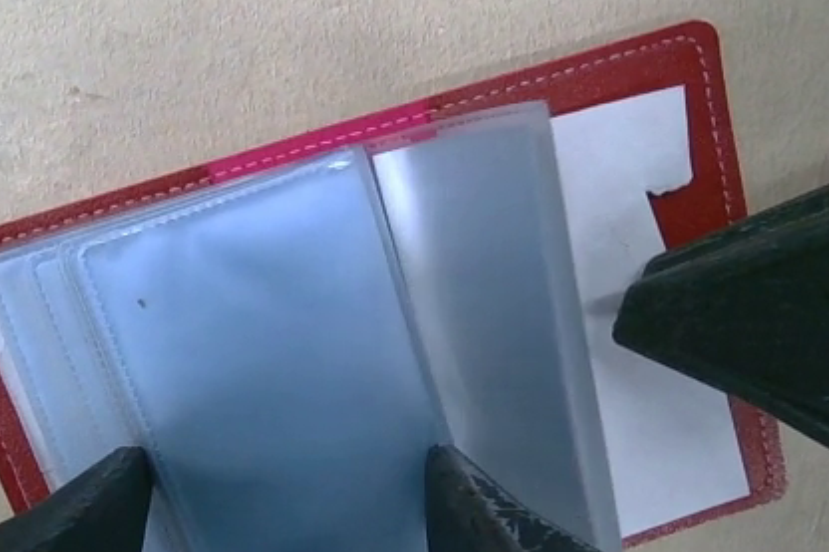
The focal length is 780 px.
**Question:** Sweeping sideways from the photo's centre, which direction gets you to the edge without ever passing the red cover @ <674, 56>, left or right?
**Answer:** Left.

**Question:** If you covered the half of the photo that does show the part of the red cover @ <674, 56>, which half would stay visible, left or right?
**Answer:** Left.

